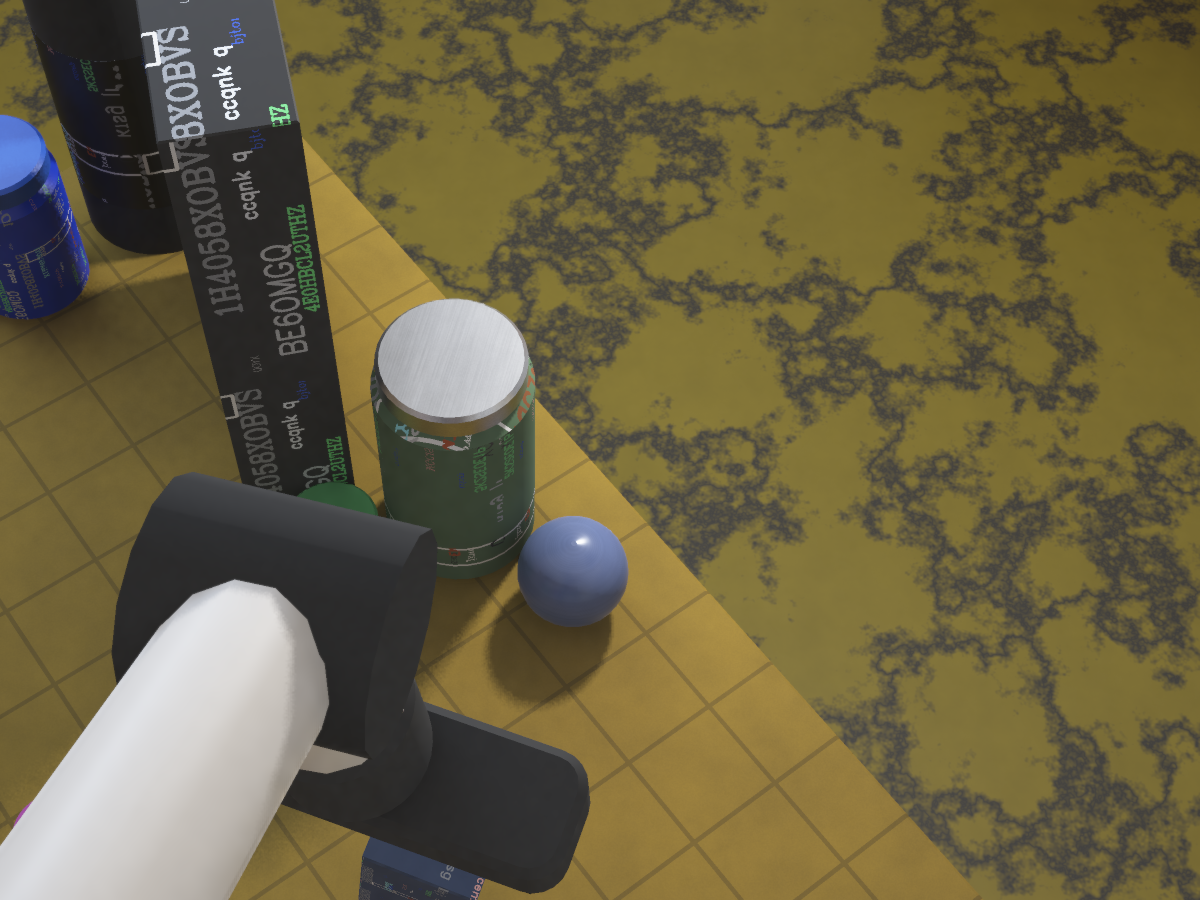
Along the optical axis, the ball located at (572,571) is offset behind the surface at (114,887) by 0.562 m.
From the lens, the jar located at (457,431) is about 0.822 m away.
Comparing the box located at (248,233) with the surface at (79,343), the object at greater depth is the surface at (79,343).
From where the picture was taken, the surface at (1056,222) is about 2.019 m away.
